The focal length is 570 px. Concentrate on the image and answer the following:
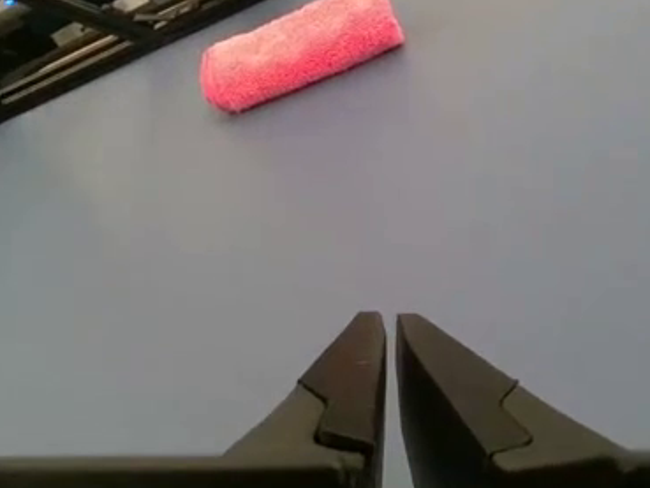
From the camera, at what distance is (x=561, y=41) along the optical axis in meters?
0.40

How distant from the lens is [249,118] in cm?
48.0

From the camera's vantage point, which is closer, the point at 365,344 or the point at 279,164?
the point at 365,344

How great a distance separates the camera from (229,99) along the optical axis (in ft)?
1.55

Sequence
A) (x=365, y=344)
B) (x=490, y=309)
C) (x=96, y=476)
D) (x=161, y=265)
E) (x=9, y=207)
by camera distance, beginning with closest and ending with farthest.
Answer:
(x=96, y=476), (x=365, y=344), (x=490, y=309), (x=161, y=265), (x=9, y=207)

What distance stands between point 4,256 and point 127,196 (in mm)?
114

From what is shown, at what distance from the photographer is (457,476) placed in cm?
6.7

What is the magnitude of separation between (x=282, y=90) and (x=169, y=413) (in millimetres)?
285

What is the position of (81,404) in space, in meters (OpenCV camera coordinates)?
(-0.136, 0.089, 0.318)

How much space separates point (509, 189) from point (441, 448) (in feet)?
0.87

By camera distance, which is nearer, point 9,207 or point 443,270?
point 443,270

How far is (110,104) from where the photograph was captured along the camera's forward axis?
0.61 metres

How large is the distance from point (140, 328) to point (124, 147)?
9.50 inches

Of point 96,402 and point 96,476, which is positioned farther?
point 96,402

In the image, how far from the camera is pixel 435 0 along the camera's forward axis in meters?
0.51

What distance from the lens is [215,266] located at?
0.36 metres

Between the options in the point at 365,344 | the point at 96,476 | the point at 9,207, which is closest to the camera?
the point at 96,476

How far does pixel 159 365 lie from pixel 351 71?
0.29m

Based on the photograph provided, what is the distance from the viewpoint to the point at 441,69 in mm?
428

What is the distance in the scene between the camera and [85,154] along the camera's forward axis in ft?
1.80

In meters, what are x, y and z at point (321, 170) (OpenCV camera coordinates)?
(-0.002, -0.051, 0.392)

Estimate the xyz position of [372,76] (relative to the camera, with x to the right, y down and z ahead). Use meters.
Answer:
(0.038, -0.135, 0.456)

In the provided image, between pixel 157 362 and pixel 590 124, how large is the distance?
28.3cm
